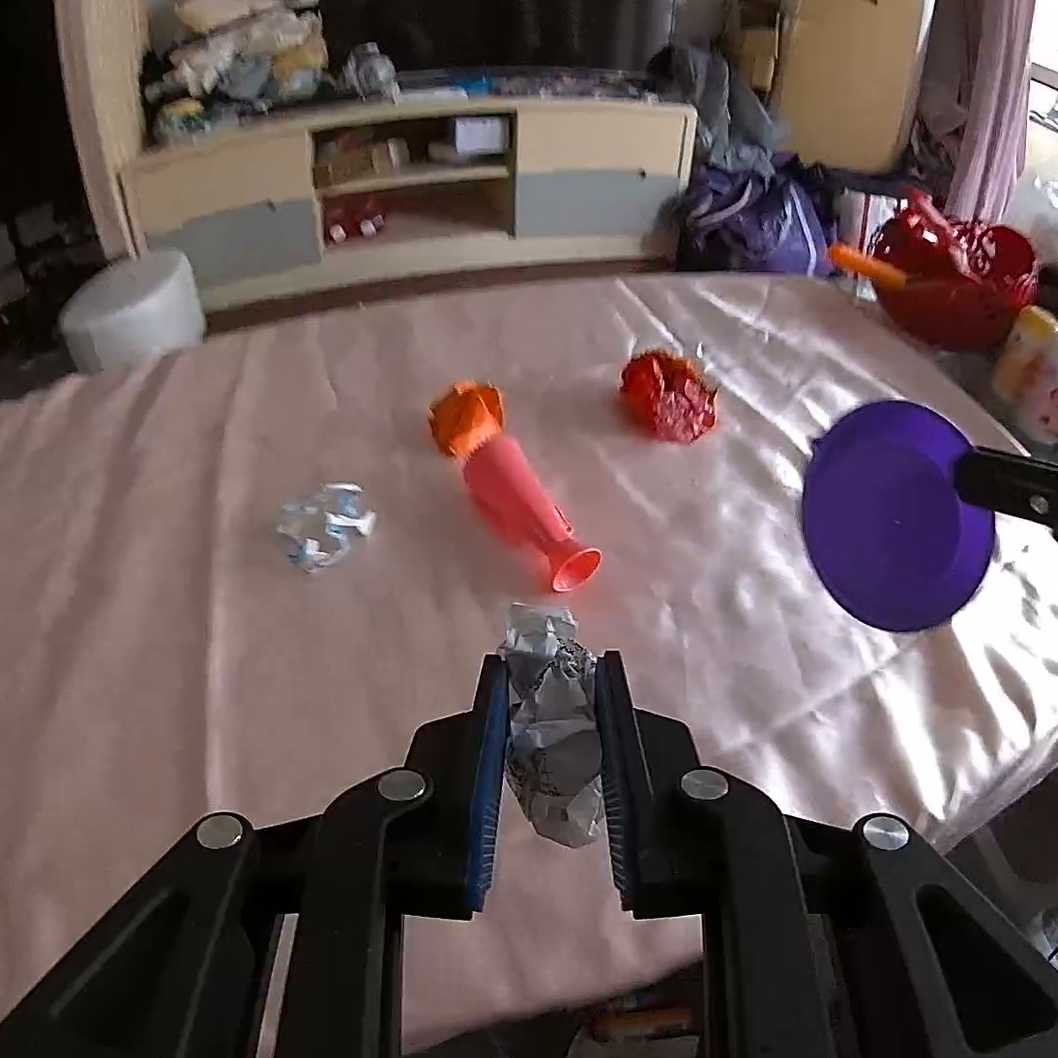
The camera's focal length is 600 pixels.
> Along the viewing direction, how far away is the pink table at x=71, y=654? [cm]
24.1 cm
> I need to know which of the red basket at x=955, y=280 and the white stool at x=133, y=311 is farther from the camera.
the white stool
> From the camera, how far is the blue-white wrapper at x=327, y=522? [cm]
29.5 cm
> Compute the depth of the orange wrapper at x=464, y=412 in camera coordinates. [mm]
357 mm
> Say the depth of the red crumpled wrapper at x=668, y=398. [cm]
37.8 cm
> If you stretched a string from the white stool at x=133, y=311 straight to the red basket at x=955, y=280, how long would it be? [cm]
128.2 cm
